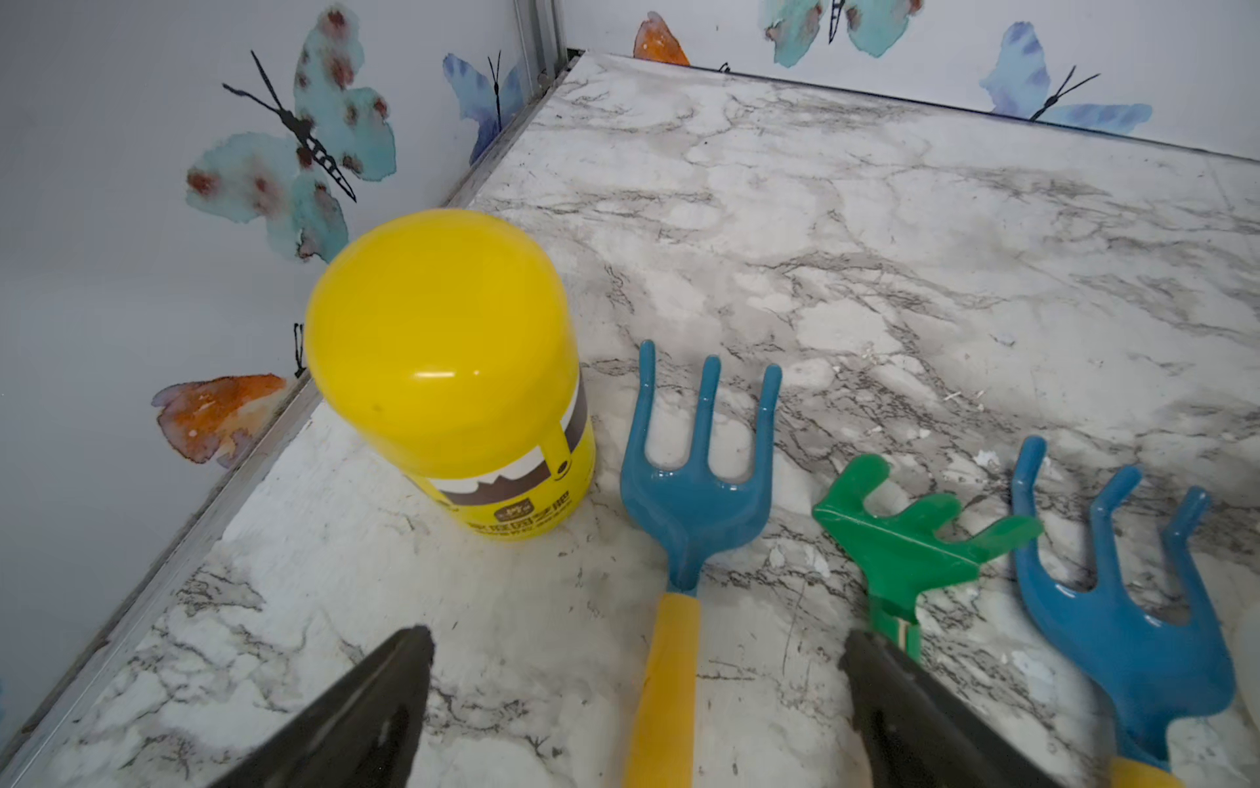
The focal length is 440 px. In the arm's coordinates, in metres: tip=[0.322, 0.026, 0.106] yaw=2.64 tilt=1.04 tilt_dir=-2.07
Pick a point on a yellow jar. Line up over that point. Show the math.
Yellow jar: pixel (440, 329)
Going straight down, the gripper lands at: (635, 676)
Gap right in the picture ≈ -0.051 m
Gap up in the picture ≈ 0.066 m
Picture right, in the arm's axes = (cos(yaw), sin(yaw)) = (cos(2.64), sin(2.64)) = (-0.877, 0.481)
Picture up, in the arm's axes = (-sin(yaw), cos(yaw)) = (-0.481, -0.877)
Move = gap right * picture right + gap up * picture up = -0.051 * (-0.877, 0.481) + 0.066 * (-0.481, -0.877) = (0.013, -0.082) m
Target = tip + move = (0.322, 0.026) + (0.013, -0.082) = (0.335, -0.056) m
Length of the move = sqrt(0.013^2 + (-0.082)^2) = 0.083 m
Lined up to begin with (within 0.02 m)? 0.083 >= 0.02, so no
